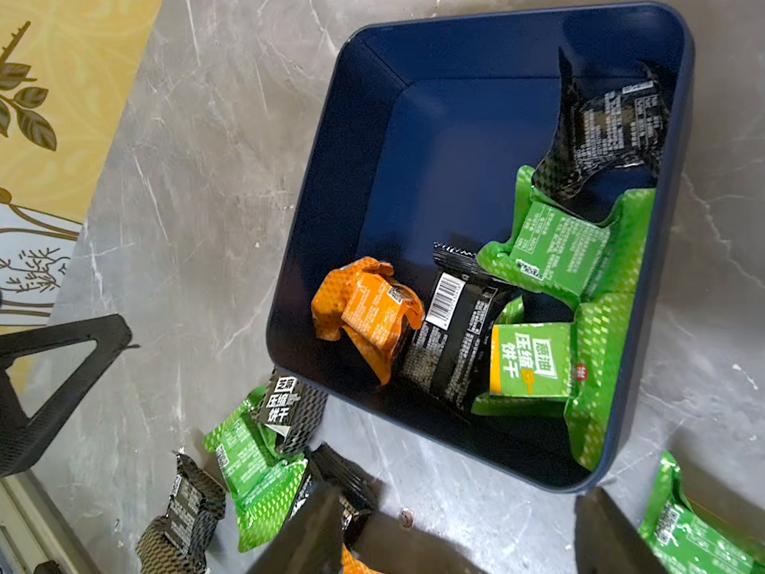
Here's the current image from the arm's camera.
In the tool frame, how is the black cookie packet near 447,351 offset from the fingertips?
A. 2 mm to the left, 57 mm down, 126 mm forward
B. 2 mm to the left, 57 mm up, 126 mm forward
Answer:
A
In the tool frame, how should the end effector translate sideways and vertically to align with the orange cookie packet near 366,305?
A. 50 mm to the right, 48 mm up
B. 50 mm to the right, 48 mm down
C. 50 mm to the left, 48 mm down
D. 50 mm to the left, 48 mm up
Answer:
C
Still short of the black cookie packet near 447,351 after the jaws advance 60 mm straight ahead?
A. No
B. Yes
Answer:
B
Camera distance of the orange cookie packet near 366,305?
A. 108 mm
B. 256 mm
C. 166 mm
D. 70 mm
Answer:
B
